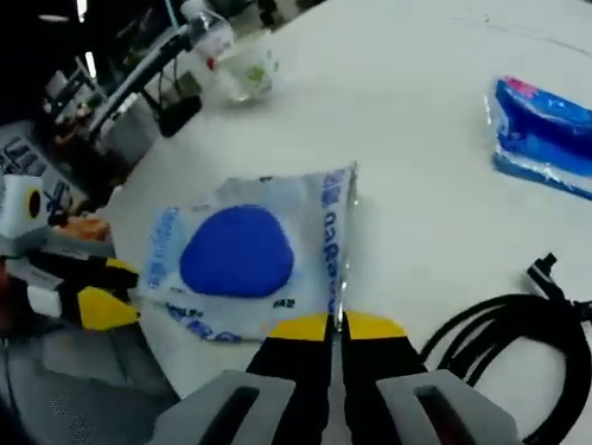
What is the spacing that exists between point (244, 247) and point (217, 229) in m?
0.036

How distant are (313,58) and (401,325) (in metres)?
0.358

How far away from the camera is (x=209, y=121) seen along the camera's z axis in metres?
0.352

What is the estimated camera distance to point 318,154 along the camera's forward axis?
0.203 m

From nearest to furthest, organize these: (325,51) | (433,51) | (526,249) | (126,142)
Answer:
(526,249) → (433,51) → (325,51) → (126,142)

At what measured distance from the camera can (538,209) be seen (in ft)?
0.323

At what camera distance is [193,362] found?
161 millimetres

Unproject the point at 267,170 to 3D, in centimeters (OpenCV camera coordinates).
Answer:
(-2.6, -4.6, 22.2)

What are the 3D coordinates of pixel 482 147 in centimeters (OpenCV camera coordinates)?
(12.9, -5.1, 13.5)

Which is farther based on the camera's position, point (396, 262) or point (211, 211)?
point (211, 211)

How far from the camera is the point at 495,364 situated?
0.080 meters

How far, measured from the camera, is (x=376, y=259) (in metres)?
0.139

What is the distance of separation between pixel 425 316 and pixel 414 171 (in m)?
0.095

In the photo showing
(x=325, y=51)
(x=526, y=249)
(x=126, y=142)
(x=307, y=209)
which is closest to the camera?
(x=526, y=249)

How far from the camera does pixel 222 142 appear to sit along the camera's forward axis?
291 mm

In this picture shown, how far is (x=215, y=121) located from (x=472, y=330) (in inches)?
14.92

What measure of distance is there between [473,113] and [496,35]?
0.200m

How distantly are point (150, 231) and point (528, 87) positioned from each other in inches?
16.96

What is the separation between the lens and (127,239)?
0.305 m

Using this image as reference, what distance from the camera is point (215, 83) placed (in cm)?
46.2

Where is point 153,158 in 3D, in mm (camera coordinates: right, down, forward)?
(-267, -110, 402)

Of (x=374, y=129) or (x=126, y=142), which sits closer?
(x=374, y=129)

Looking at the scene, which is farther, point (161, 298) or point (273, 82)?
point (273, 82)
